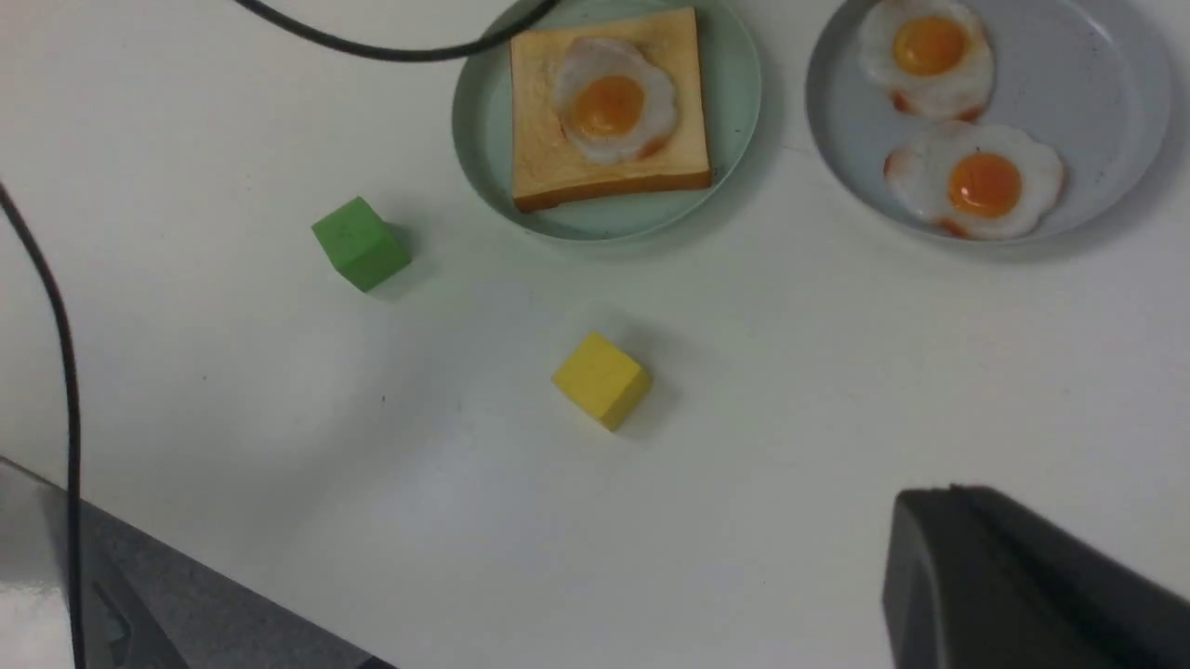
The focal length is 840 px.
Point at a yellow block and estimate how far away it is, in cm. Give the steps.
Pixel: (601, 377)
Edges: (571, 354), (634, 406)
Span in pixels = sqrt((634 - 571)^2 + (406 - 354)^2) = 82 px
True span ≈ 4.4 cm
Depth = focal length * true span / span in pixels = 840 * 4.4 / 82 = 45.1 cm
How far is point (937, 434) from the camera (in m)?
0.43
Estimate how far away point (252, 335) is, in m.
0.52
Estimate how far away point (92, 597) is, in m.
0.51
